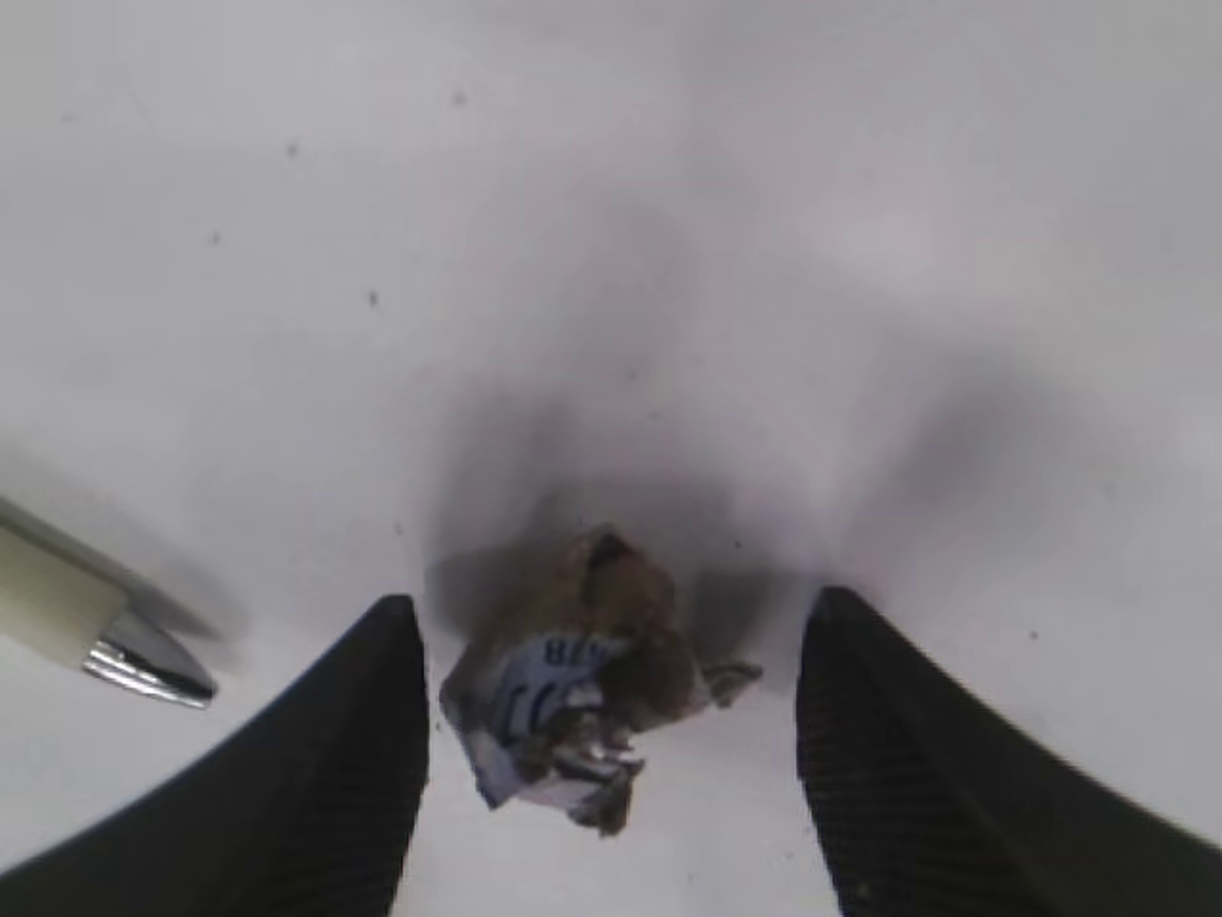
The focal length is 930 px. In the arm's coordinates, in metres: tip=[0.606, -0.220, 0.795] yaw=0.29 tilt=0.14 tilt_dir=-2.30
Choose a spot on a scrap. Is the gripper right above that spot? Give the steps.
Scrap: pixel (564, 698)
Where the gripper would land: (605, 619)
Error right in the image ≈ -0.003 m
Error up in the image ≈ 0.005 m (as if seen from straight overhead; perspective puts the point's pixel below the landing spot)
Image right, in the arm's axes = (cos(yaw), sin(yaw)) = (cos(0.29), sin(0.29)) = (0.958, 0.286)
Image up, in the arm's axes = (-sin(yaw), cos(yaw)) = (-0.286, 0.958)
Move = error right × image right + error up × image up = -0.003 × (0.958, 0.286) + 0.005 × (-0.286, 0.958) = (-0.004, 0.004) m
Goal = tip + move = (0.606, -0.220) + (-0.004, 0.004) = (0.602, -0.216) m
Distance to move = √((-0.004)² + 0.004²) = 0.006 m
Lined up (within 0.02 m)? 0.006 < 0.02, so yes
